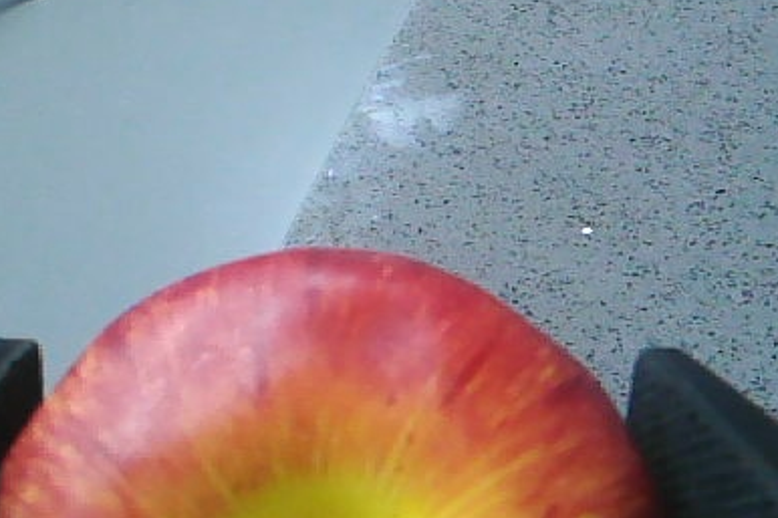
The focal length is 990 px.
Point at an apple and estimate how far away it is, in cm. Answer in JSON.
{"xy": [319, 466], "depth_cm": 9.3}
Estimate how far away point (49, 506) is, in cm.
9.4
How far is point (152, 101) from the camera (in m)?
1.649
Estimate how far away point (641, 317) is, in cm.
43.3
